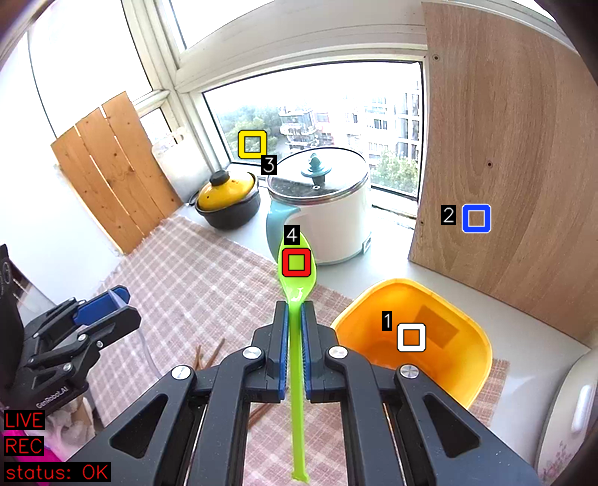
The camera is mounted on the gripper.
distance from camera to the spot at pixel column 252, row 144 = 641 mm.
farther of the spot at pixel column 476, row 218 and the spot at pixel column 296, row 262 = The spot at pixel column 476, row 218.
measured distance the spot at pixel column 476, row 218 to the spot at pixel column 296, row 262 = 280 mm.
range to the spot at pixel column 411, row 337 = 241 mm.
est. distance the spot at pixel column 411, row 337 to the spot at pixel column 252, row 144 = 645 mm.
